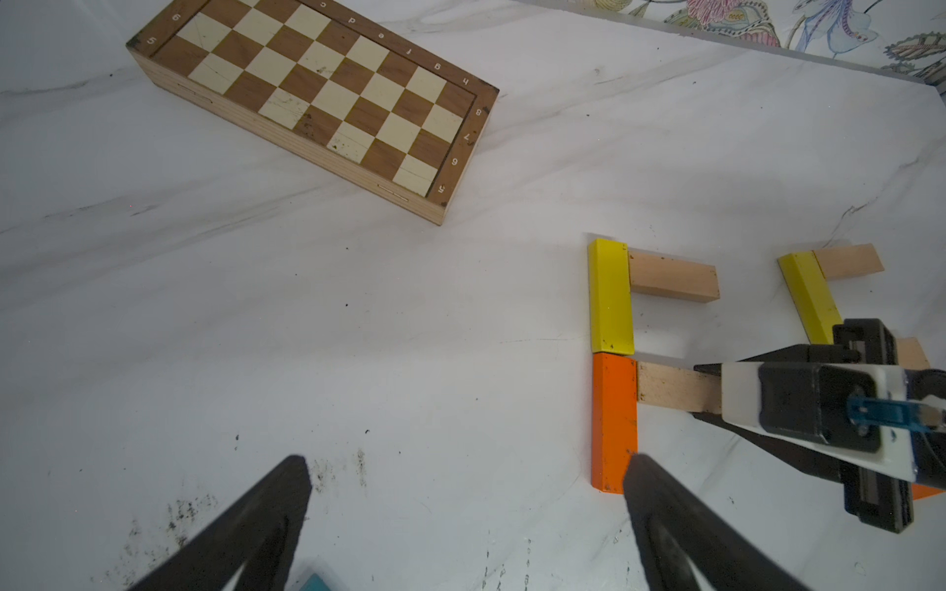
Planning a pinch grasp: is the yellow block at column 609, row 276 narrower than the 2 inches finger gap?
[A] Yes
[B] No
A
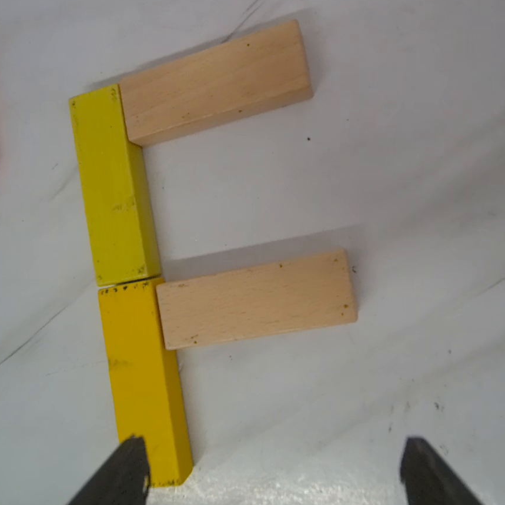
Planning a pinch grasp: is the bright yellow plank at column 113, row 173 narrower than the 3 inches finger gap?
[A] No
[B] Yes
B
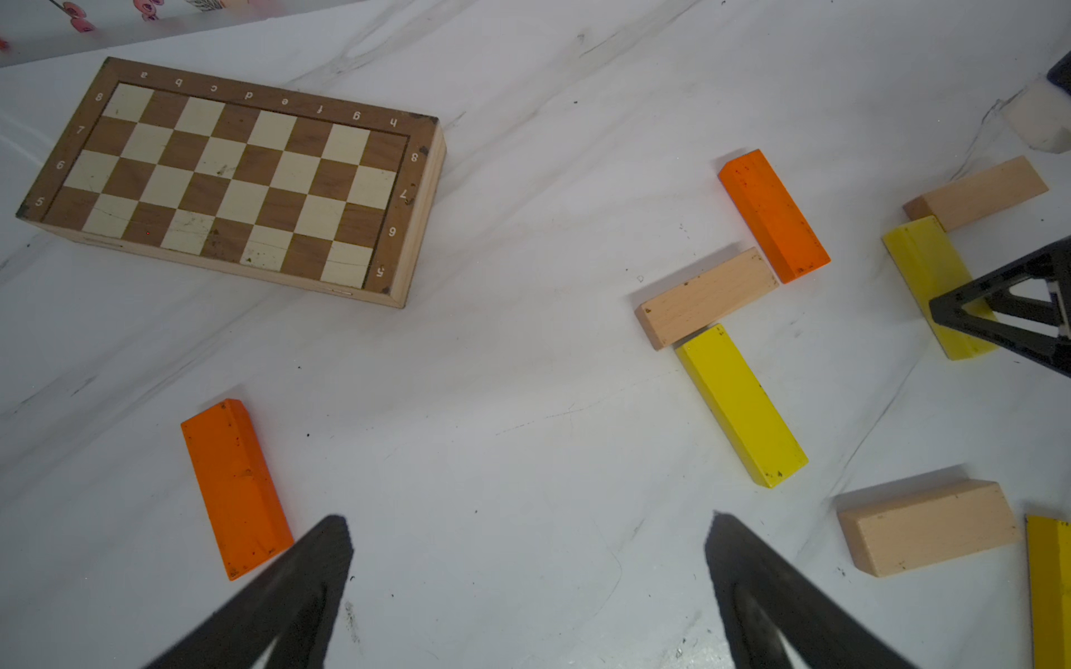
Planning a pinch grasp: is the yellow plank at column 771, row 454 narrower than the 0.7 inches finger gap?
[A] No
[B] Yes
A
